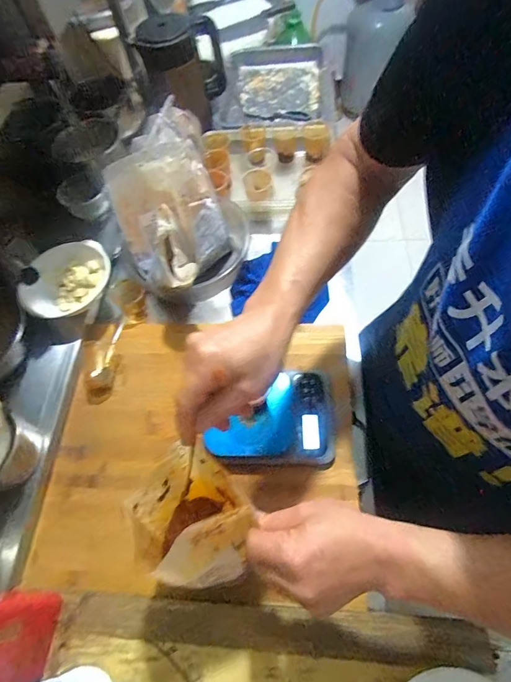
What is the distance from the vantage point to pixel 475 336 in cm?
27.1

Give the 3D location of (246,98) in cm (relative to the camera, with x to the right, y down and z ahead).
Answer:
(-2.5, -66.9, 103.8)

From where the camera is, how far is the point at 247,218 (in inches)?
31.67

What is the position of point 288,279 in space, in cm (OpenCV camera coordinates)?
(3.2, -6.1, 37.4)

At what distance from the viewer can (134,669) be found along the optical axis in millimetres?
462

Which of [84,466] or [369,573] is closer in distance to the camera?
[369,573]

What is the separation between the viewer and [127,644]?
0.47 m

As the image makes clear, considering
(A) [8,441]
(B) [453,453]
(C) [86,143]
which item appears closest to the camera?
(B) [453,453]

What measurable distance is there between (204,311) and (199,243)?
140 millimetres

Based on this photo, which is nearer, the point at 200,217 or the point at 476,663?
the point at 476,663

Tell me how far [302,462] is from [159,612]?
0.27 meters

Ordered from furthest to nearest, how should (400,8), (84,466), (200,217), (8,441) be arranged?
(400,8), (200,217), (84,466), (8,441)

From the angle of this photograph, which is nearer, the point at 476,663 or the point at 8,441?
the point at 476,663

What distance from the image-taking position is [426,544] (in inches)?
12.87

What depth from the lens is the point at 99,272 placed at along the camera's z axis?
0.71 meters

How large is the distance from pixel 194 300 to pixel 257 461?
1.089 feet

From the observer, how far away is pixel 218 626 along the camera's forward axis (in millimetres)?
481

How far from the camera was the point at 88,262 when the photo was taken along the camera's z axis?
720mm

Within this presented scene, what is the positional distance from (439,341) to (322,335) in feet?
1.18

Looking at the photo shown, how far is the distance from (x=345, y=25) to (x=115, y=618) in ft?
7.38

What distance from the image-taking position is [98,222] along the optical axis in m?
0.81

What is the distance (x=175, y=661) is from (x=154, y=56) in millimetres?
1106

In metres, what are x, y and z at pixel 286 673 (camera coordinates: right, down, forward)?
(0.037, 0.398, 0.449)
